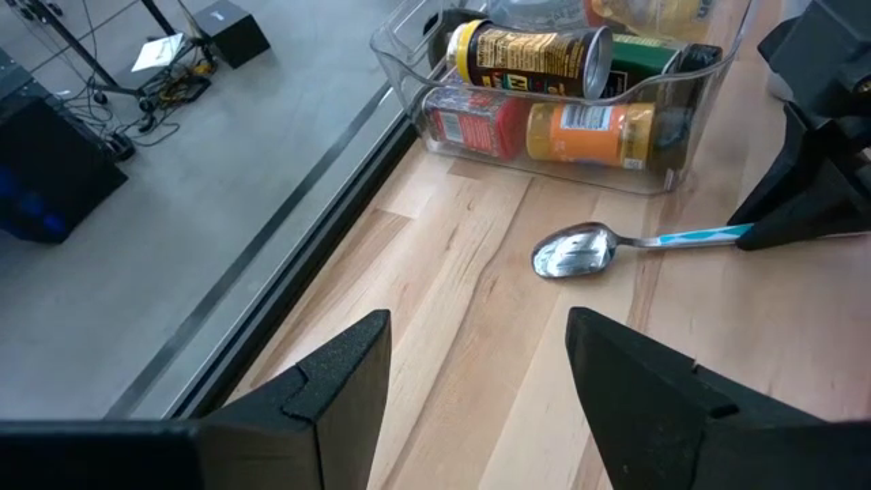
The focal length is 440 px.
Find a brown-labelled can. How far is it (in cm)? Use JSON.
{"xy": [554, 63], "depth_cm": 30.3}
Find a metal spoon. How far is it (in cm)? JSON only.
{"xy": [576, 252], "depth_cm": 30.2}
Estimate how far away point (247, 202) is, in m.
1.914
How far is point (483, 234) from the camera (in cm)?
33.9
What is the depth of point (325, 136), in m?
2.059
